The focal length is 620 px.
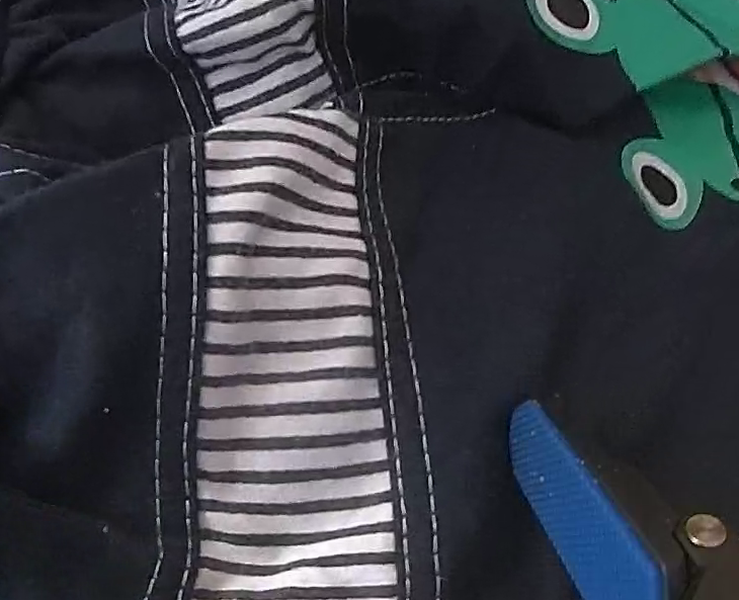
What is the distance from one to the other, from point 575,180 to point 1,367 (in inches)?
5.90

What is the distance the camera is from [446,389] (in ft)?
0.417

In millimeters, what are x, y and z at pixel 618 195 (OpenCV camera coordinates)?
(73, -28, 169)

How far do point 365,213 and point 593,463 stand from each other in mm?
75

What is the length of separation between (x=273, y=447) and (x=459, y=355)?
4.4 cm

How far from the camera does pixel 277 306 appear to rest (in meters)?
0.121

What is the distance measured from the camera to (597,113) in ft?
0.580

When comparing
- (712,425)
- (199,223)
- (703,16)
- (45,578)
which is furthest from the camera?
(703,16)

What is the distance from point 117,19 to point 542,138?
0.417ft

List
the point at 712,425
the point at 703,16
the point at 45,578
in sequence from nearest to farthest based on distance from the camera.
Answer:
the point at 45,578 < the point at 712,425 < the point at 703,16

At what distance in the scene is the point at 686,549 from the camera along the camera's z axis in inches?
2.87

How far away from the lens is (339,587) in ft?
0.343

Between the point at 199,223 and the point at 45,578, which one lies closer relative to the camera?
the point at 45,578

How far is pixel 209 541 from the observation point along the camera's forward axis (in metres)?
0.105

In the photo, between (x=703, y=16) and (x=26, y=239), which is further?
(x=703, y=16)

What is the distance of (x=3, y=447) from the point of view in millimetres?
99

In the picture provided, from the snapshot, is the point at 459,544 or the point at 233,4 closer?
the point at 459,544

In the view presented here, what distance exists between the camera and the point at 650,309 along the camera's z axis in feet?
0.501

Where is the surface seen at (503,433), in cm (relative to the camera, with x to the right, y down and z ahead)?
(2.8, 2.8, 12.5)

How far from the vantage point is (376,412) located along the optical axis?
121 mm

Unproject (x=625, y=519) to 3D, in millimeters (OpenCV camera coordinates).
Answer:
(38, 32, 81)

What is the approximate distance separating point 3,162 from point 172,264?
0.050 meters

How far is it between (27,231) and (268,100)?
70mm
